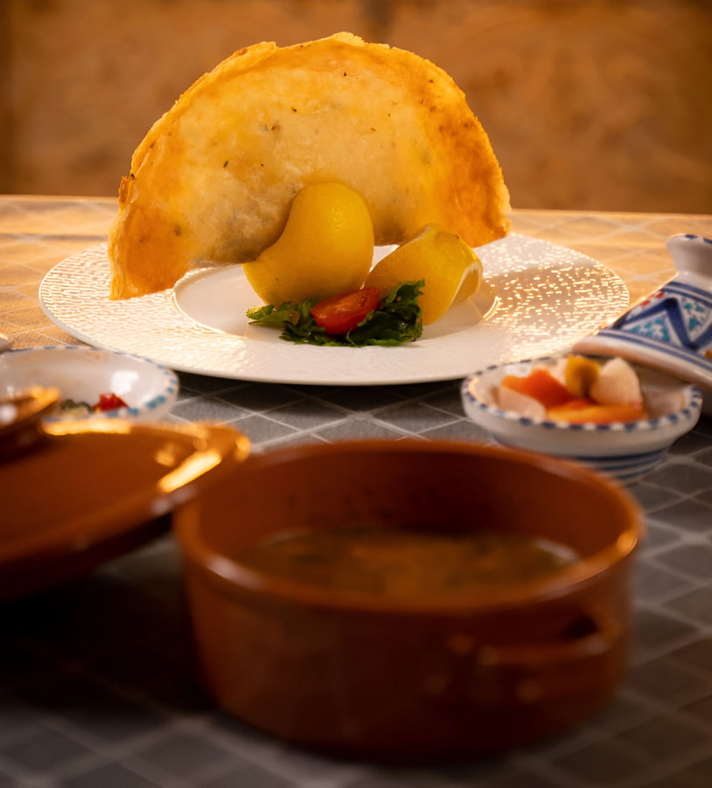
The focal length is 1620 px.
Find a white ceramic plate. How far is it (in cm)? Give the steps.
Location: (446, 349)
Opposite edges: (59, 326), (626, 306)
Apparent size = sqrt((626 - 59)**2 + (326 - 306)**2) = 567 px
Actual size ~ 30.2 cm
Depth = focal length * actual size / apparent size = 1620 * 30.2 / 567 = 86.3 cm
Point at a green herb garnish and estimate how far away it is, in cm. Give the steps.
Location: (367, 333)
Opposite edges: (250, 321), (422, 316)
Apparent size = sqrt((422 - 250)**2 + (321 - 316)**2) = 172 px
Actual size ~ 9.0 cm
Depth = focal length * actual size / apparent size = 1620 * 9.0 / 172 = 84.8 cm
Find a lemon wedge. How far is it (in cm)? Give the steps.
Location: (316, 247)
Opposite edges: (264, 301), (362, 198)
Apparent size = sqrt((362 - 264)**2 + (301 - 198)**2) = 142 px
Actual size ~ 7.7 cm
Depth = focal length * actual size / apparent size = 1620 * 7.7 / 142 = 87.8 cm
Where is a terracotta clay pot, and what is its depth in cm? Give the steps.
Location: (418, 639)
Opposite edges: (188, 594), (629, 604)
Apparent size = sqrt((629 - 188)**2 + (604 - 594)**2) = 441 px
Actual size ~ 13.7 cm
Depth = focal length * actual size / apparent size = 1620 * 13.7 / 441 = 50.3 cm
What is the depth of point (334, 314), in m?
0.84
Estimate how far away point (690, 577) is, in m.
0.62
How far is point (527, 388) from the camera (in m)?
0.69
